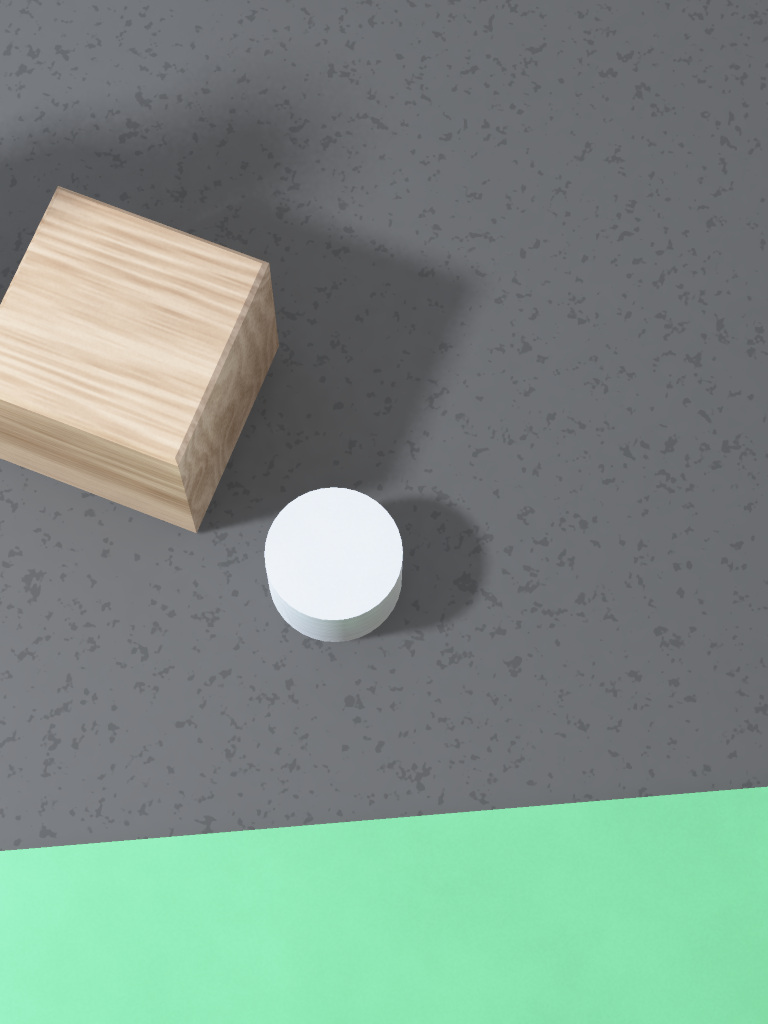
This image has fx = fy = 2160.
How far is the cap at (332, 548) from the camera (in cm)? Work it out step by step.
Real span ~ 4.2 cm
Opposite edges: (327, 488), (341, 641)
Apparent span = sqrt((341 - 327)**2 + (641 - 488)**2) = 154 px
Depth = focal length * real span / apparent span = 2160 * 4.2 / 154 = 58.9 cm
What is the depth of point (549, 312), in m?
0.620
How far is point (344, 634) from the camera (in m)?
0.583
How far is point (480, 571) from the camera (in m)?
0.597
